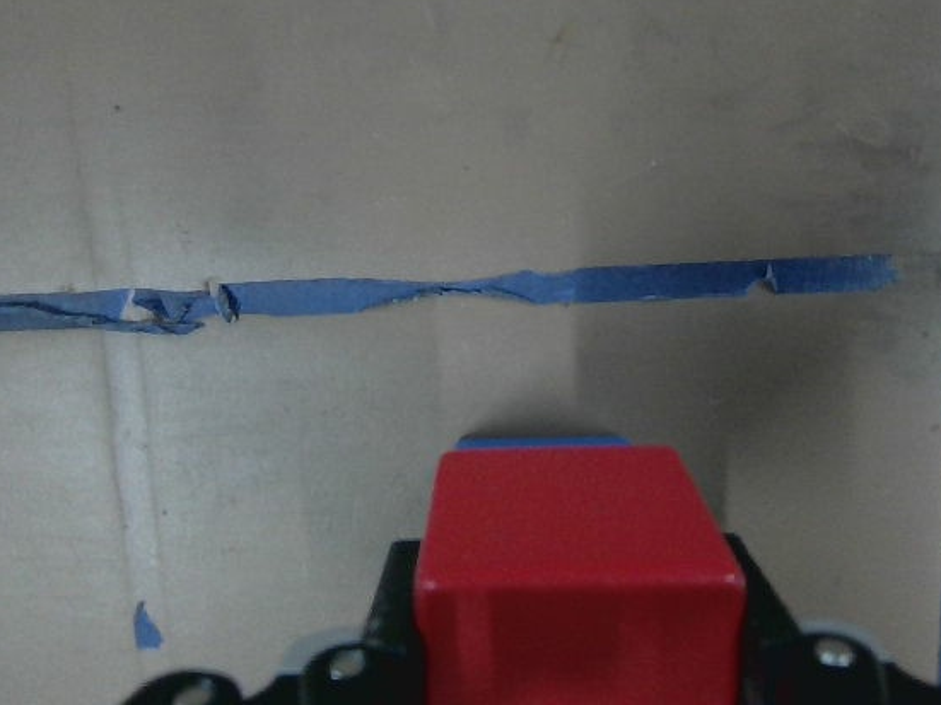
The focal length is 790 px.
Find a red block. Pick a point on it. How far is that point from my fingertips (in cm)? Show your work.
Where the fingertips would meet: at (564, 581), depth ≈ 16.0 cm
Red block: at (579, 577), depth ≈ 12.1 cm
Ahead = object depth - fingertip depth = 12.1 - 16.0 = -3.9 cm
Right of the fingertips ≈ 0.0 cm
Down from the fingertips ≈ -1.4 cm
Total distance = √(ahead² + right² + down²) = √((-3.9)² + 0.0² + (-1.4)²) = 4.1 cm
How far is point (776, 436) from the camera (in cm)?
22.6
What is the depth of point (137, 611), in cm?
23.2
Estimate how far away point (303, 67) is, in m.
0.208
